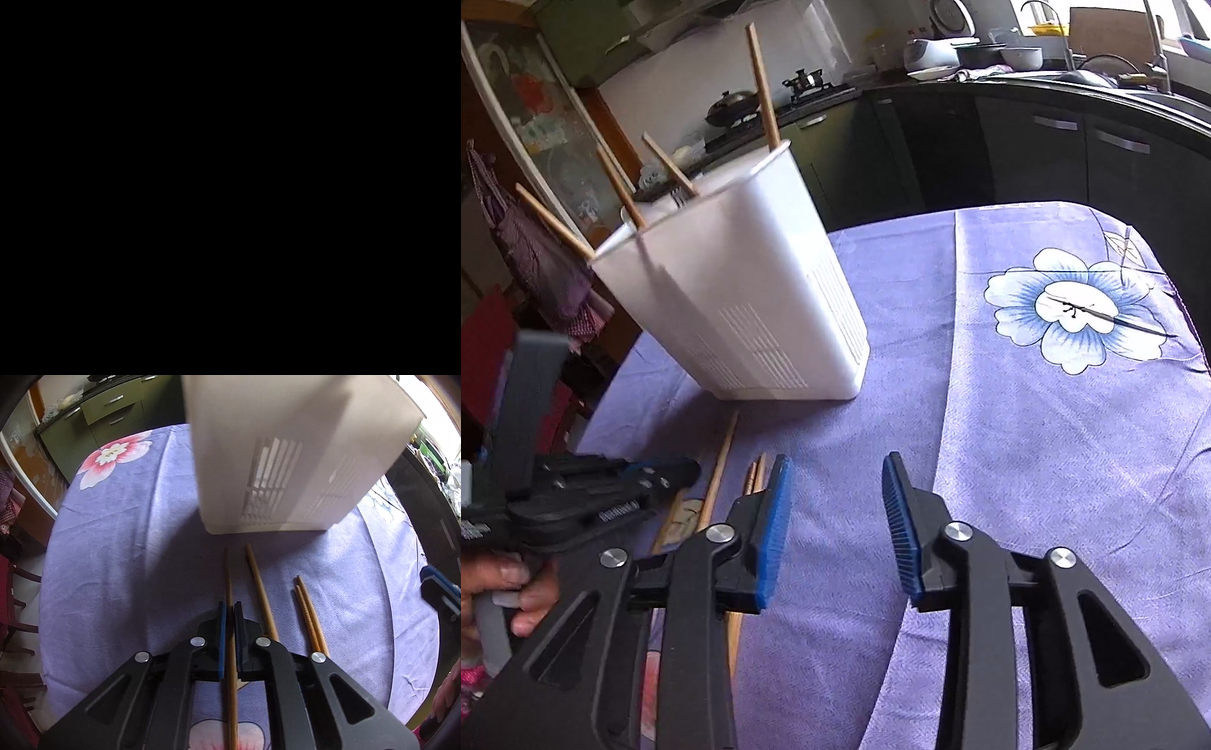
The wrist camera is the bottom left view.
distance camera the wooden chopstick at (228, 577)
Measure in cm. Format: JSON
Answer:
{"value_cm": 14.0}
What depth does the camera see the spot at pixel (170, 481) at, in cm? Format: JSON
Answer:
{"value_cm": 17.7}
How much extra depth does the white slotted utensil holder at (276, 461) have over the spot at pixel (101, 685), in cm? Format: JSON
Answer:
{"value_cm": 3.8}
From this vantage point, how far off is the spot at pixel (323, 448), in cm? Format: JSON
Answer:
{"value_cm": 6.9}
